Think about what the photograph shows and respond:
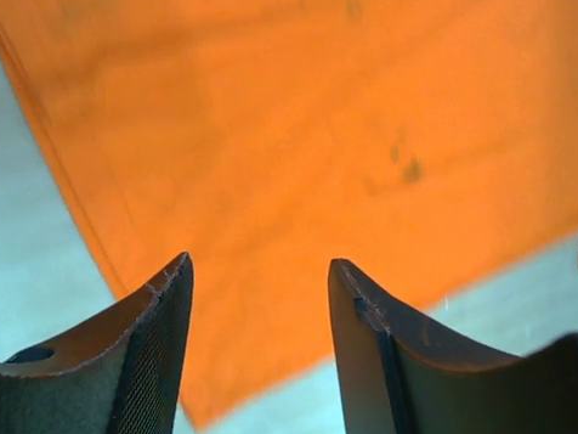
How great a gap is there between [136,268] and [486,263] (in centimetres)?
26.4

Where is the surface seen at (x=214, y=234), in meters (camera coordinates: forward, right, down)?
(0.293, -0.046, 0.010)

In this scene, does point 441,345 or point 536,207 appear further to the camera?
point 536,207

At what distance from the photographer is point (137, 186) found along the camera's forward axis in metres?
0.268

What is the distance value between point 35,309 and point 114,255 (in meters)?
0.054

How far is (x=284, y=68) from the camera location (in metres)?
0.278

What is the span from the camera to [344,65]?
29.0cm

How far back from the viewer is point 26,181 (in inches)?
9.78

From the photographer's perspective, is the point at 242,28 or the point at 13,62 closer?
the point at 13,62

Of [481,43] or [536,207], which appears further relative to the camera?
[536,207]

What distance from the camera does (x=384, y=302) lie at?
0.105 meters

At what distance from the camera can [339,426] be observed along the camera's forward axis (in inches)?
14.81

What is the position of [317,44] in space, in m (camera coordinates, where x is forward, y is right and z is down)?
(0.281, 0.017, -0.102)

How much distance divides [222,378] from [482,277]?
21.6 cm

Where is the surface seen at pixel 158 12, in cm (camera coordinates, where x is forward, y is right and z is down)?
(24.7, -6.9, -10.8)

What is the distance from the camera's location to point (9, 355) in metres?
0.270

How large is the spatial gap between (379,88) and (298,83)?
55mm

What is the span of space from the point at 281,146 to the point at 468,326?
0.225m

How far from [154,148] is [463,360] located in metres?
0.228

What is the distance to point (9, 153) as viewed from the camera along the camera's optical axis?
242 millimetres

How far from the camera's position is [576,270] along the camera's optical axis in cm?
42.1

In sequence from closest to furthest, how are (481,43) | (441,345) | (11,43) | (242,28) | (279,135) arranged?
(441,345) < (11,43) < (242,28) < (279,135) < (481,43)

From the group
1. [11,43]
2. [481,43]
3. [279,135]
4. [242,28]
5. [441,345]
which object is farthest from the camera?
[481,43]
